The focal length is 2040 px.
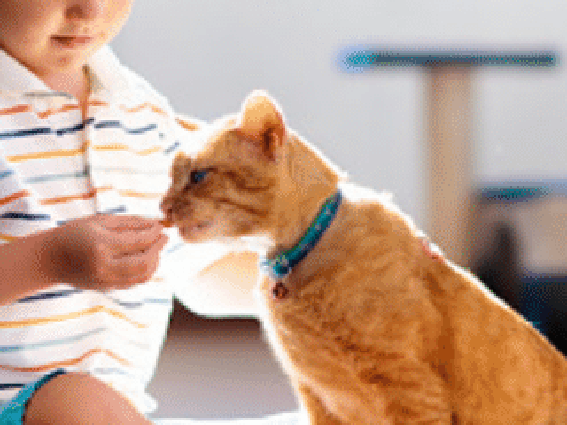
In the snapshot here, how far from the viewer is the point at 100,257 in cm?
162

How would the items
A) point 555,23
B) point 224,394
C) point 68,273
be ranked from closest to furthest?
1. point 68,273
2. point 224,394
3. point 555,23

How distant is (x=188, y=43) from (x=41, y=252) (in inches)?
141

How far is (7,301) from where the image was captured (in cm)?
169

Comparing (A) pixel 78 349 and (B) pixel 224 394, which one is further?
(B) pixel 224 394

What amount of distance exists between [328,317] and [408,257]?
0.31 feet

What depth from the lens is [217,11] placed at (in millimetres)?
5259

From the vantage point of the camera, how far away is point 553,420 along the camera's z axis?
175 centimetres

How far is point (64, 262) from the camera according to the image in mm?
1647

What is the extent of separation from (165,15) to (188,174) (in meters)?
3.54

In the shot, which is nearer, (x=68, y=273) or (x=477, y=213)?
(x=68, y=273)

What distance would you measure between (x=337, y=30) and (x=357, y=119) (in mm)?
240

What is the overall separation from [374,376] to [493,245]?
88.6 inches

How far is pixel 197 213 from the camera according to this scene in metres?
1.68

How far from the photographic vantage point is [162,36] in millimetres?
5195

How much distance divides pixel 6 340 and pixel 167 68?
3478 millimetres

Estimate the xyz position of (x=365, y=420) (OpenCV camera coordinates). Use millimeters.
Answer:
(70, 177, 1742)

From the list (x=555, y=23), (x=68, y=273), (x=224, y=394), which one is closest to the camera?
(x=68, y=273)

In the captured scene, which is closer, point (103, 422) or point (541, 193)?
point (103, 422)

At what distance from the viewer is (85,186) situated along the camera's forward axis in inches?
71.5

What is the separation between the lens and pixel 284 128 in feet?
5.54

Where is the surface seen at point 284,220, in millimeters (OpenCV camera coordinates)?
(1, 7, 1699)

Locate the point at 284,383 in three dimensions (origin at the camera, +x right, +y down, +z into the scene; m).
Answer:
(0.00, 0.30, 3.63)
